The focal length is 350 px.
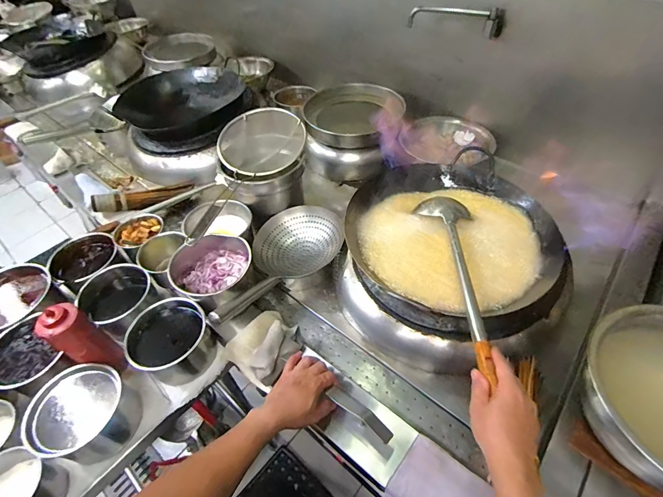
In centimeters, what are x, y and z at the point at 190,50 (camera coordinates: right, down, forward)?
(-67.9, -95.7, 168.8)

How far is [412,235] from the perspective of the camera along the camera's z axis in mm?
755

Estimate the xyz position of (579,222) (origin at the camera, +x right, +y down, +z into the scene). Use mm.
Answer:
(568, -60, 801)

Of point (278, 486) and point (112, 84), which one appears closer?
point (278, 486)

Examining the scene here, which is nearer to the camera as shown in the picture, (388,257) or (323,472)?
(388,257)

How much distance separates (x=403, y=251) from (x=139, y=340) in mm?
588

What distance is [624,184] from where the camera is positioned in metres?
1.028

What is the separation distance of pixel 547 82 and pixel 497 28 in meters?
0.256

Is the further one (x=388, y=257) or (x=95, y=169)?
(x=95, y=169)

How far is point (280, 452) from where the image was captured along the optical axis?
135.8cm

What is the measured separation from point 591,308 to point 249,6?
1.793 metres

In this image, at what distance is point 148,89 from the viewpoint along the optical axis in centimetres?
127.8

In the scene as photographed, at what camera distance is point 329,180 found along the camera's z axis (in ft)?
3.965

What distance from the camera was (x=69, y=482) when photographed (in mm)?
631

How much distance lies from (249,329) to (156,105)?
0.968 m

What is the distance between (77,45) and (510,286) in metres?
2.075

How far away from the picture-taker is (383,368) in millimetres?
747

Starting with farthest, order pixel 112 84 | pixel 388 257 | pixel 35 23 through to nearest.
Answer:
pixel 35 23
pixel 112 84
pixel 388 257

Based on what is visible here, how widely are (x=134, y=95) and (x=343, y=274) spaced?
105.8 cm

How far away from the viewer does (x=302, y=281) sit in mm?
912

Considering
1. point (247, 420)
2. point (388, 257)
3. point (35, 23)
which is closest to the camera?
point (247, 420)

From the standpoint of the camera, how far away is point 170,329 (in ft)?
2.520

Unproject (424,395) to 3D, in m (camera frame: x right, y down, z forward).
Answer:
(0.186, 0.294, 0.702)
